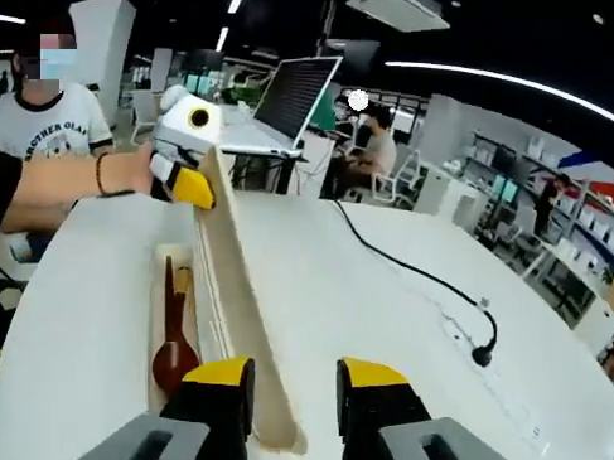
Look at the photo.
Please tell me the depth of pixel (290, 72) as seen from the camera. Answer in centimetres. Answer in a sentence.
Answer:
I'd say 66.3cm.
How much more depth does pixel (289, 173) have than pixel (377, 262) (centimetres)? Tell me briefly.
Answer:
Around 27.6cm deeper.
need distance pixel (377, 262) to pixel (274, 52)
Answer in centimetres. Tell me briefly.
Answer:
Estimated: 502.9cm.
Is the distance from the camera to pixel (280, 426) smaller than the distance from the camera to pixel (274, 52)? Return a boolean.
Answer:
true
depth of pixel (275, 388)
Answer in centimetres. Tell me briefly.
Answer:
13.1cm from the camera.
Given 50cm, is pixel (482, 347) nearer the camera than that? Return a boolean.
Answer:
true
